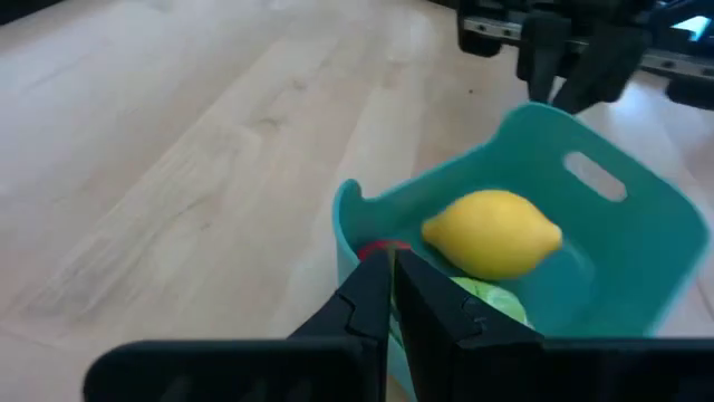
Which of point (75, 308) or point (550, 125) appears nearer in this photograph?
point (75, 308)

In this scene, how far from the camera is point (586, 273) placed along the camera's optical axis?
0.630 feet

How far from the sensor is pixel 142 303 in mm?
147

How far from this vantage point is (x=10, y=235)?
6.06 inches

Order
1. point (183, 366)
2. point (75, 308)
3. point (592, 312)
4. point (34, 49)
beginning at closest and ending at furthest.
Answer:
1. point (183, 366)
2. point (75, 308)
3. point (592, 312)
4. point (34, 49)

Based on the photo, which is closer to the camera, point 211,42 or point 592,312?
point 592,312

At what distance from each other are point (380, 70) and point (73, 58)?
21.9 centimetres

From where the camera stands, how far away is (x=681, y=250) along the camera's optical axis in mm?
154

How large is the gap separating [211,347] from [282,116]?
0.22 meters

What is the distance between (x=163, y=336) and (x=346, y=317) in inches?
4.38

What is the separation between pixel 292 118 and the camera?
242mm

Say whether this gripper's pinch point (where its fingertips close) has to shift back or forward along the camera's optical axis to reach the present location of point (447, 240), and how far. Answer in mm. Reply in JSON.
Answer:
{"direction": "forward", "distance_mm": 63}

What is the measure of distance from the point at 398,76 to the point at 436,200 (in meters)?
0.15

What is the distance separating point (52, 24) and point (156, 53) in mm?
74

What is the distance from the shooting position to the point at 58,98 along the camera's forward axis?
211 millimetres

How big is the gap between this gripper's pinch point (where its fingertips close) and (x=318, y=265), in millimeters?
72

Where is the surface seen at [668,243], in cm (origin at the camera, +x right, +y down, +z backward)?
(13.8, 1.8, -16.0)

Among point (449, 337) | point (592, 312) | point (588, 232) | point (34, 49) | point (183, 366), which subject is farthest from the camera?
point (34, 49)

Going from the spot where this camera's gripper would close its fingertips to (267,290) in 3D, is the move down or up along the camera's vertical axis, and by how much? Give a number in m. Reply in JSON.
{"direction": "down", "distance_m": 0.019}

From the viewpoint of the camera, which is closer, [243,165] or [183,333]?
[183,333]

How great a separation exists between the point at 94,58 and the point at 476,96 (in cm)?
28.8

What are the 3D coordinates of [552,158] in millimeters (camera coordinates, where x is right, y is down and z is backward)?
(106, -26, -197)

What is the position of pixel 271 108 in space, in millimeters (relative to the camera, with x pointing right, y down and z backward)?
(-60, -65, -244)

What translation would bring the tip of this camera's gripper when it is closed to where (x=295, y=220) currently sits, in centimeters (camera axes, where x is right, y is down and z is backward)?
(-4.4, -1.1, -7.9)

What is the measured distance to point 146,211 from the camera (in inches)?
6.87

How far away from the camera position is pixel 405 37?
0.36 meters

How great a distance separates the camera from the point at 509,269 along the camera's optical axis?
0.542 ft
